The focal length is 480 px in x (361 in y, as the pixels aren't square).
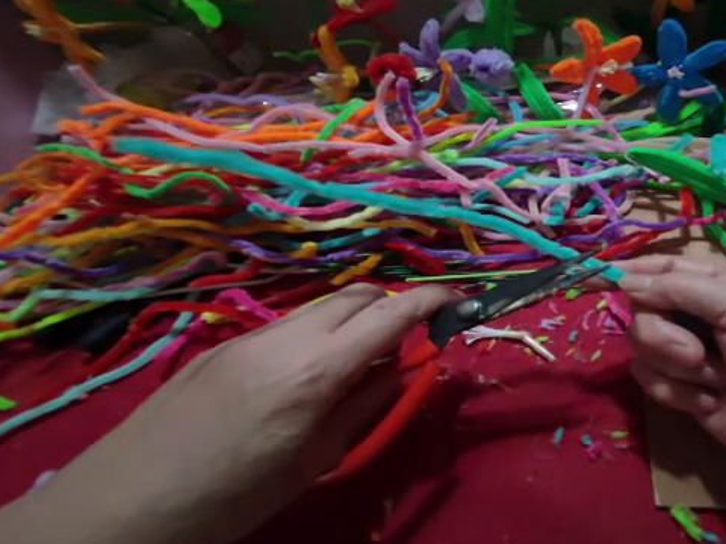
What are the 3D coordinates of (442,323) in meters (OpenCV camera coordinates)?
(0.031, 0.028, 0.200)

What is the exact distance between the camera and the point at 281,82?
507 mm

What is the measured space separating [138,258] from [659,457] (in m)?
0.33

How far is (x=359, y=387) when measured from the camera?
19.1 cm

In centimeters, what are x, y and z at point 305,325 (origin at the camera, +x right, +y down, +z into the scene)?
(-1.7, 2.4, 19.8)

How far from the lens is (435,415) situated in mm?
250

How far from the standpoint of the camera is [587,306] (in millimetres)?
256

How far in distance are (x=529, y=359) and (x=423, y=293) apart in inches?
3.62

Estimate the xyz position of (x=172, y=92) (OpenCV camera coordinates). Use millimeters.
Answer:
(-166, -221, 511)

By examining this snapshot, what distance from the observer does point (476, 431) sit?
23.5 centimetres

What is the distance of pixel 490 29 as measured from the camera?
335 millimetres

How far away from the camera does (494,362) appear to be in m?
0.26

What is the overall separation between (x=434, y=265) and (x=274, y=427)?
0.506ft

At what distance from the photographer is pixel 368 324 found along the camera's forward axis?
7.48 inches

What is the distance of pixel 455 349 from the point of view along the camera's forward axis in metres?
0.27
